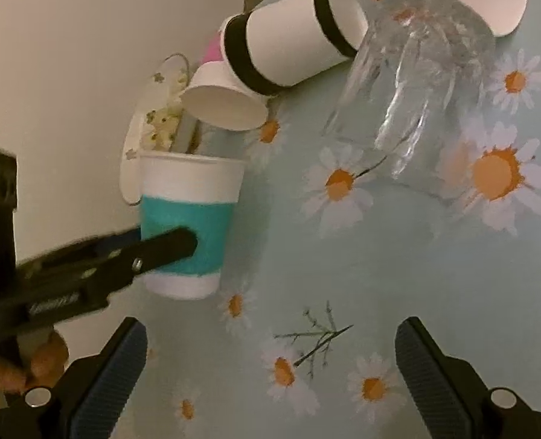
Q1. Which is nearer to us in this shot, the surface at x=188, y=126 or the surface at x=22, y=35?
A1. The nearer one is the surface at x=188, y=126.

Q2. Please give distance of the surface at x=427, y=187 from the surface at x=320, y=2. No need to be exact.
A2. Around 133 millimeters, point to point.

Q3. Of the surface at x=278, y=438 and the surface at x=69, y=156, which one is farther from the camera?
A3. My answer is the surface at x=69, y=156.

